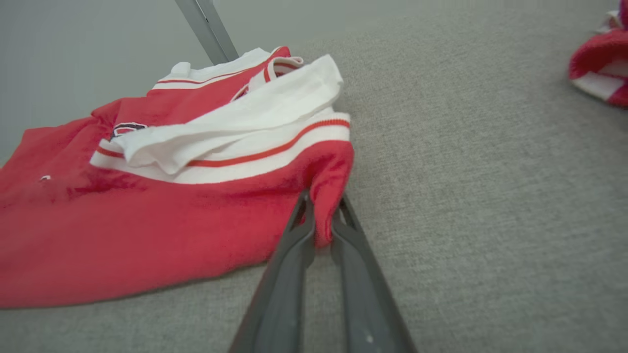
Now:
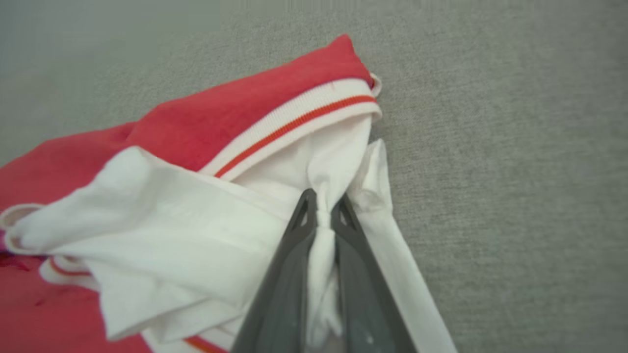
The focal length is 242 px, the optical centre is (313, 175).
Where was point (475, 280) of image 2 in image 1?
[412, 284]
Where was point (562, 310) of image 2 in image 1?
[489, 305]
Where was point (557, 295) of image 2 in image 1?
[482, 292]
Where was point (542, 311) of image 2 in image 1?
[471, 307]
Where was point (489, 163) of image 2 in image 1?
[422, 187]
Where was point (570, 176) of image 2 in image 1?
[488, 191]
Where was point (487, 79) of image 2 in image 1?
[420, 121]
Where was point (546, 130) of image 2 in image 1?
[467, 156]
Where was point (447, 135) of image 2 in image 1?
[388, 167]
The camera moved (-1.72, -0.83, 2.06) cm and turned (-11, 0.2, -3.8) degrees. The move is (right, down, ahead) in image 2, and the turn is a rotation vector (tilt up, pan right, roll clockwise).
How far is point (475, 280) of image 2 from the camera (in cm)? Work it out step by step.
Same point in image 1: (412, 284)
Lens distortion: small
Corrected for the turn = (412, 284) rotated by (11, -0.2, 3.8) degrees = (399, 238)
Parallax in x = 399 - 475 = -76 px
Pixels from centre = 399 - 313 = 86 px
Depth = (focal length * move right - pixels from centre * move ahead) / parallax = (242 * (-1.72) - 86 * 2.06) / (-76) = (-416.24 - 177.16) / (-76) = -593.4 / (-76) = 7.8 cm
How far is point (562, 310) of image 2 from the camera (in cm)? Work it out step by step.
Same point in image 1: (489, 305)
Lens distortion: too large to triangulate
Depth by eye: about 6.8 cm
